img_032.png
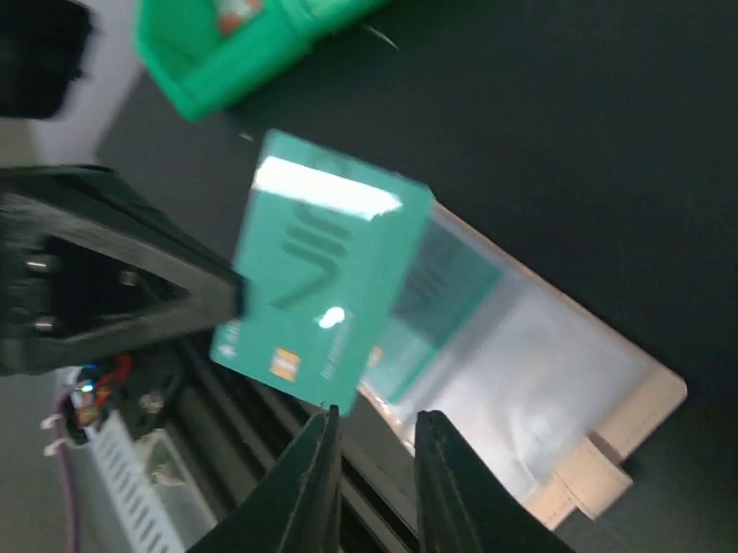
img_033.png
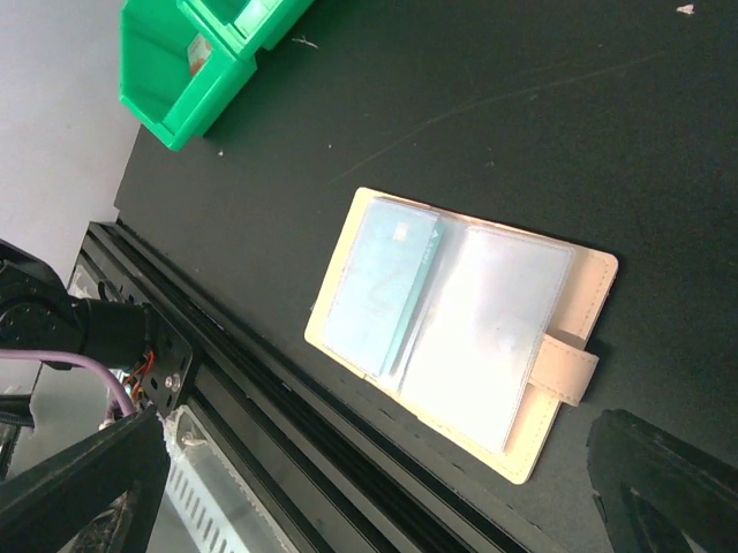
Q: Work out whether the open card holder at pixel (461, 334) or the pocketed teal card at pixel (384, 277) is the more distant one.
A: The pocketed teal card.
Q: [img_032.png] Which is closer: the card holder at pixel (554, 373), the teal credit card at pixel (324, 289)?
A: The teal credit card.
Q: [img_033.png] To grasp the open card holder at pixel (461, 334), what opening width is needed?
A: About 10.3 centimeters.
